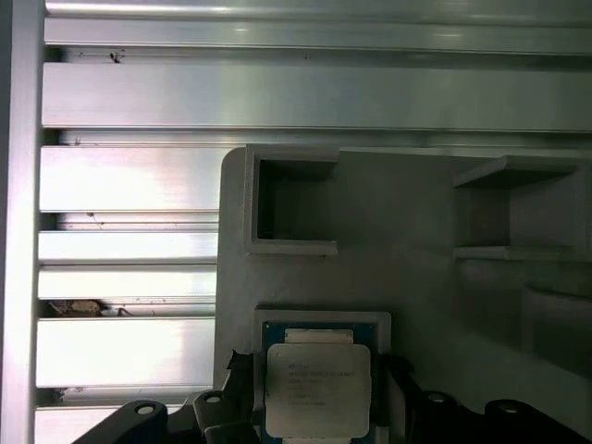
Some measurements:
(1) How far is the single square nest seen at column 323, row 317 from me, looking through this camera?
[A] 230 mm
[B] 154 mm
[C] 103 mm
Solution: B
(2) Estimate the camera's range to the point at column 35, row 25.
[A] 358 mm
[B] 171 mm
Solution: B
(3) Of the point at column 125, row 175 and the point at column 226, row 425, which sits deeper in the scene?
[A] the point at column 125, row 175
[B] the point at column 226, row 425
Solution: A
(4) Give me the range from the camera to the point at column 43, row 247.
[A] 167 mm
[B] 95 mm
[C] 294 mm
[D] 54 mm
Solution: A
(5) Given the point at column 207, row 413 and the point at column 439, row 350, return the one farther from the camera.
[A] the point at column 207, row 413
[B] the point at column 439, row 350
Solution: B
